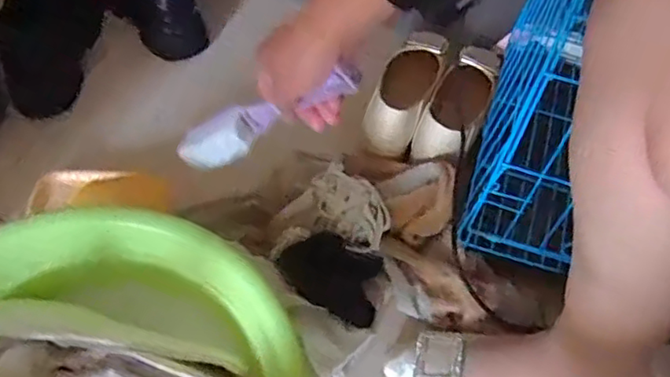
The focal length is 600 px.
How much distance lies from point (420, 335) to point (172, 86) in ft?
1.97

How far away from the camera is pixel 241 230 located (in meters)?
0.70

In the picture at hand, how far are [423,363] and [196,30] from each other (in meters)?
0.53

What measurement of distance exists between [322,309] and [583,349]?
260 mm

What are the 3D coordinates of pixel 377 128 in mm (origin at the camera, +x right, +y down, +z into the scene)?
(49, -70, 708)

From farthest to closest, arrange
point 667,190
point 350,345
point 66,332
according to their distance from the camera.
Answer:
point 350,345 > point 66,332 > point 667,190

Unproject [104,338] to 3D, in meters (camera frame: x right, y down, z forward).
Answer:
(-0.190, 0.123, 0.498)

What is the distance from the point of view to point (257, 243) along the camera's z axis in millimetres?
702

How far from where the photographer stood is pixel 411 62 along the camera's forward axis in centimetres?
79.1

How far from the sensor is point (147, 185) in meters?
0.72

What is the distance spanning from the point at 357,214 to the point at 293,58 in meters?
0.23

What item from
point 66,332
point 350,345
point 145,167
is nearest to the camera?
point 66,332

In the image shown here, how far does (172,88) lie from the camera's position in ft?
3.23

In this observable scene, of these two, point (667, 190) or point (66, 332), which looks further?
point (66, 332)

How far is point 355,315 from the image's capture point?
63.9cm

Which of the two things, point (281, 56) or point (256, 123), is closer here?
point (281, 56)

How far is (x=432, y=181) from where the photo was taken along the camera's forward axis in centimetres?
67.3

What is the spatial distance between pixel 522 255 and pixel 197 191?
1.260ft

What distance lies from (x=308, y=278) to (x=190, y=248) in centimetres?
15.3

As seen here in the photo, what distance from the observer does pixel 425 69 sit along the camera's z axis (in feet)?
2.63

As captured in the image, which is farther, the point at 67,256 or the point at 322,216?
the point at 322,216

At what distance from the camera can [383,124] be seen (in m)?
0.70

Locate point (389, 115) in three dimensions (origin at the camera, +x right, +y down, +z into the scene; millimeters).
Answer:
(62, -84, 690)
